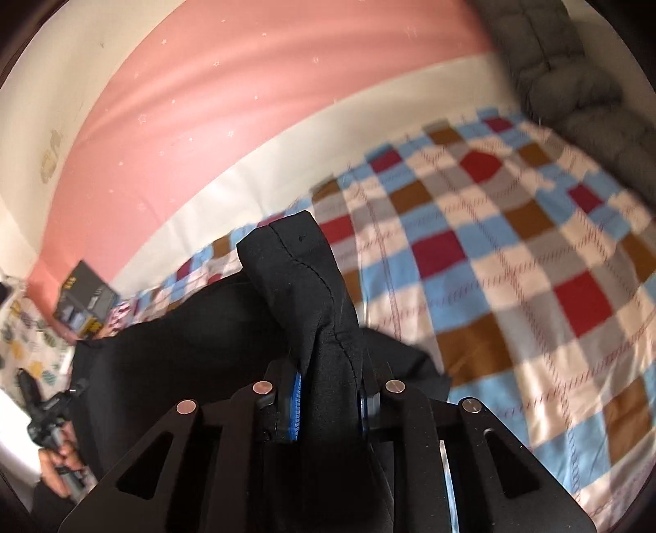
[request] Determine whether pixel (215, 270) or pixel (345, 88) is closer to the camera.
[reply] Pixel (345, 88) is in front.
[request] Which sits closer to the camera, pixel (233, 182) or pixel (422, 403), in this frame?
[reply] Pixel (422, 403), I think.
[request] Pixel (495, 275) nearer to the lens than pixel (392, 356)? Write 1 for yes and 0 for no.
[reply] 0
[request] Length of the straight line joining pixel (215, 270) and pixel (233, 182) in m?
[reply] Estimated: 0.221 meters.
